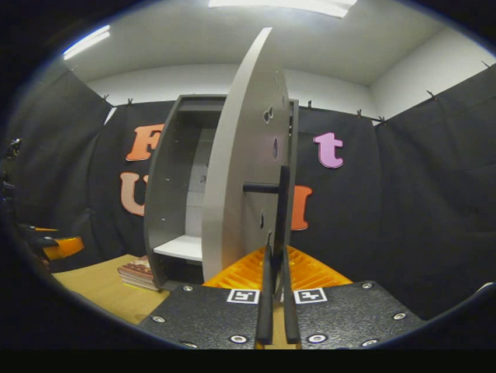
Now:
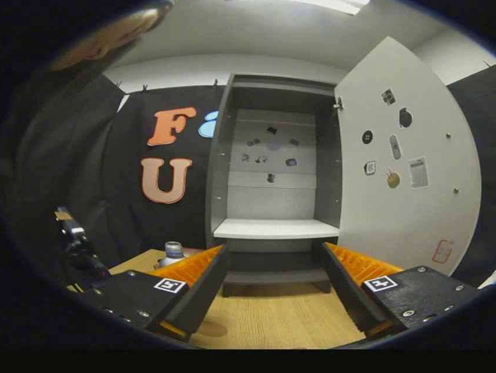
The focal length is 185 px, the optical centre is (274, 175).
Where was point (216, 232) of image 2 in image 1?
[155, 248]
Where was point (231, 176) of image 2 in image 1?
[190, 196]
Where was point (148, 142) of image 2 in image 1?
[127, 157]
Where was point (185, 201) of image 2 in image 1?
hidden
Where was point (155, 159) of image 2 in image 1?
[132, 174]
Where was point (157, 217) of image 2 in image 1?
[134, 227]
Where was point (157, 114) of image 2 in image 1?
[137, 130]
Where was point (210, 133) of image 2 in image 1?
hidden
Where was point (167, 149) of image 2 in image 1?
[142, 165]
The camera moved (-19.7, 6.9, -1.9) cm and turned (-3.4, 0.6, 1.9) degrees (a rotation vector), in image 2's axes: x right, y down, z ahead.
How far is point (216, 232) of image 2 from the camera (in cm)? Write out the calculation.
In image 1: (155, 248)
Lens distortion: too large to triangulate
Estimated depth: about 46.5 cm
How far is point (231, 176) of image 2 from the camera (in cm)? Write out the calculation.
In image 1: (190, 196)
Lens distortion: too large to triangulate
Estimated depth: about 77.5 cm
